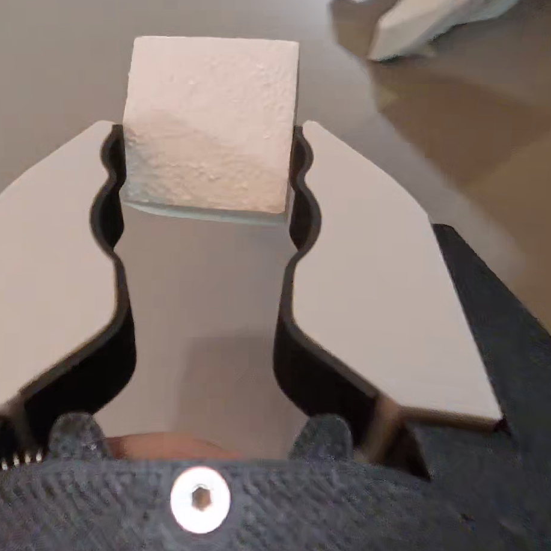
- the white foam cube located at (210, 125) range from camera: 5 inches.
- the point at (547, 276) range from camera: 8 inches.
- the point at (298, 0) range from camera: 10 inches.
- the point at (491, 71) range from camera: 9 inches.
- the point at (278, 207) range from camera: 5 inches.
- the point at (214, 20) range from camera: 10 inches.
